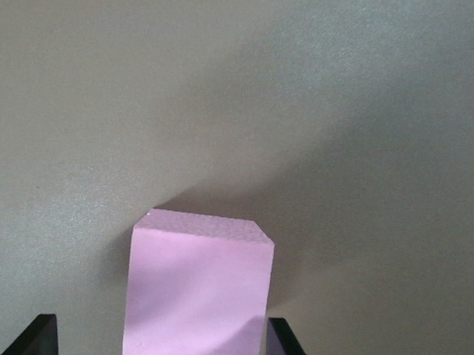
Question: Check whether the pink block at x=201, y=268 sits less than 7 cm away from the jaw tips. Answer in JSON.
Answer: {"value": true}

